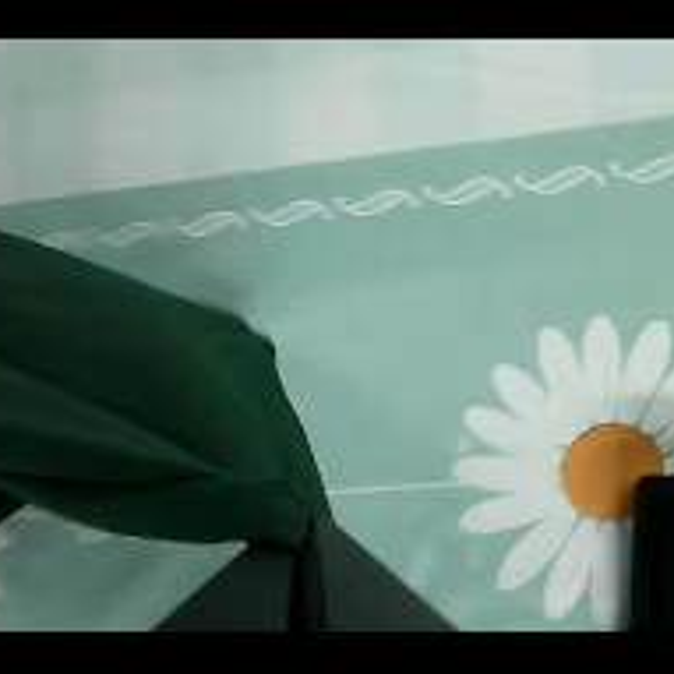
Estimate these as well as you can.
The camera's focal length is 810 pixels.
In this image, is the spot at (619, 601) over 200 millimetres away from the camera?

Yep.

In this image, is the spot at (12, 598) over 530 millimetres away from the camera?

Nope.

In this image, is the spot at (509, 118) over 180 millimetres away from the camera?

Yep.

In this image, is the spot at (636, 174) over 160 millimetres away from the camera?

Yep.

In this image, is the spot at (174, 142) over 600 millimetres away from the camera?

Nope.

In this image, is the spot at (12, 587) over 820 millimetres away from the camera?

Nope.

